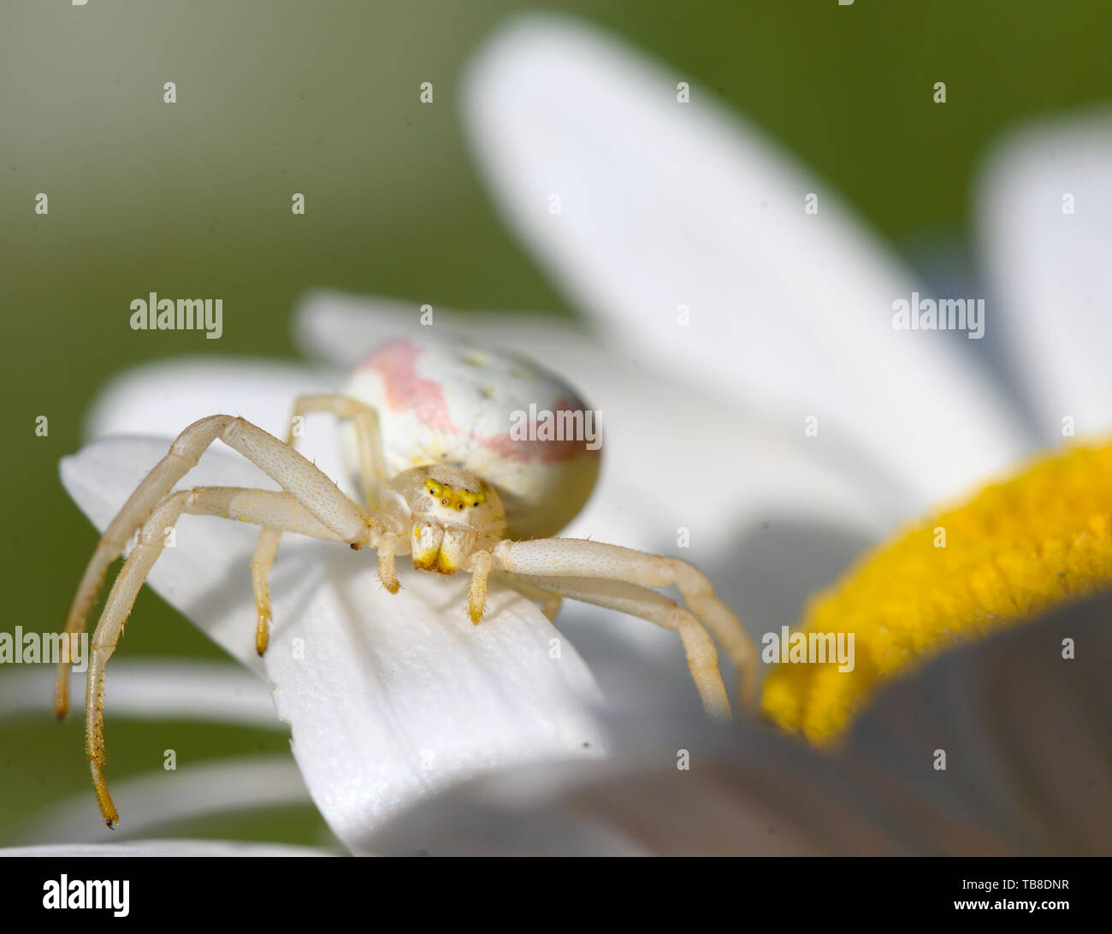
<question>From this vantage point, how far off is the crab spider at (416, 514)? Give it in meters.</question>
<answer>0.051</answer>
